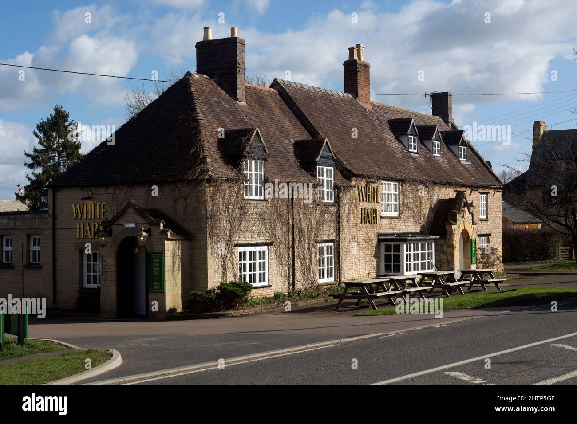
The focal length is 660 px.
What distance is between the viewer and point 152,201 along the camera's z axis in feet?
72.0

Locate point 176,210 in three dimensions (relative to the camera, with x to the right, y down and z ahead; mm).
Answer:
(-3651, -36, 21469)

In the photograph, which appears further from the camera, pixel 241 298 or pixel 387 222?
pixel 387 222

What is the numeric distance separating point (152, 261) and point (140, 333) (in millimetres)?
3923

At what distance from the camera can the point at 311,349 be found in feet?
43.3

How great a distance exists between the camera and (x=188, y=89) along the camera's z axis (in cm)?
2386

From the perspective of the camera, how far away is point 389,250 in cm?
2839

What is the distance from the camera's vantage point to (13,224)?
84.4 feet

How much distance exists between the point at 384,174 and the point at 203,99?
8.83m

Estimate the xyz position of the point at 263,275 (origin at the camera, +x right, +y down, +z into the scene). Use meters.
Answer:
(-0.86, 2.20, 22.91)

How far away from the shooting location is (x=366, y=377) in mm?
10031

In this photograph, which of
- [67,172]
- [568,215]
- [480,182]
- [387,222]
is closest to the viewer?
[67,172]

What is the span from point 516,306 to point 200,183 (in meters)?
10.5

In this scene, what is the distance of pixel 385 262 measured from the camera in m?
28.4

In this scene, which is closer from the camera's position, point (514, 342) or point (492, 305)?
point (514, 342)

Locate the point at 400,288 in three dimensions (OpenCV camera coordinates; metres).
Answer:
(4.37, 2.98, 25.78)

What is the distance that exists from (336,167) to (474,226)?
9.84 meters

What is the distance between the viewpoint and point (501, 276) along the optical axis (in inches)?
1351

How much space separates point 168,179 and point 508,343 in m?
12.2

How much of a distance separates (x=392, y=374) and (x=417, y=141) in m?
24.9

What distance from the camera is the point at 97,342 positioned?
15023 mm

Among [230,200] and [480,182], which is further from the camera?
[480,182]

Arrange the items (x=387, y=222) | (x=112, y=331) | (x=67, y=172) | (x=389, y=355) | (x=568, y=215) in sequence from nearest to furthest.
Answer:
(x=389, y=355), (x=112, y=331), (x=67, y=172), (x=387, y=222), (x=568, y=215)
